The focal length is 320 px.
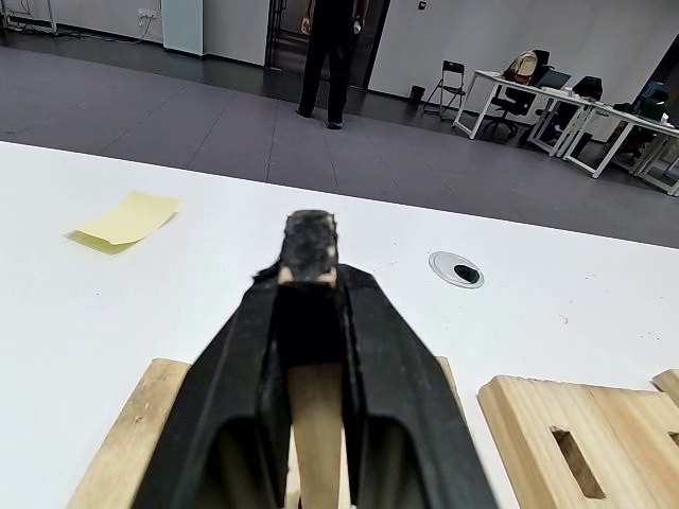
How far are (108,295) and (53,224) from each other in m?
0.104

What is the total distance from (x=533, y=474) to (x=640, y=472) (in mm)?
70

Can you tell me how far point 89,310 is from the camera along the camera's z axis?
21.5 cm

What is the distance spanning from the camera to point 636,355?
0.306 meters

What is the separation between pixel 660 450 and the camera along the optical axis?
0.193 meters

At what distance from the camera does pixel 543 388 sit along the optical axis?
0.684ft

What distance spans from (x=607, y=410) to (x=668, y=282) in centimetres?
39.3

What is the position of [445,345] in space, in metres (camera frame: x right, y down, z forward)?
(0.092, 0.066, 0.261)

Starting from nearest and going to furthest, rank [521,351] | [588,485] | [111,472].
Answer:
[111,472], [588,485], [521,351]

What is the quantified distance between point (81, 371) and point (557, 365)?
0.345 meters

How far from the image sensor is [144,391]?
0.559 feet

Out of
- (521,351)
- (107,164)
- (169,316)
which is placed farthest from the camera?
(107,164)

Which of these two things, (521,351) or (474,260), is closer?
(521,351)

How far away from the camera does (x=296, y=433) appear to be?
79mm

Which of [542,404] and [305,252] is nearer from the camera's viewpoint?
[305,252]

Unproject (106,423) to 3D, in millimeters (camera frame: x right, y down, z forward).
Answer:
(-113, 80, 161)

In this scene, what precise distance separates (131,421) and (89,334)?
0.076m

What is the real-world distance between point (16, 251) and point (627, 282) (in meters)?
0.654

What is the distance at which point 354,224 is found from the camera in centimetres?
38.5

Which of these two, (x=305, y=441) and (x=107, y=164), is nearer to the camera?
(x=305, y=441)

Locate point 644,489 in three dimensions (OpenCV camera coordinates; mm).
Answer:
(172, 124, 173)

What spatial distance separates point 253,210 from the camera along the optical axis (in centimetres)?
35.7

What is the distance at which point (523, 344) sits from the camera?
285mm
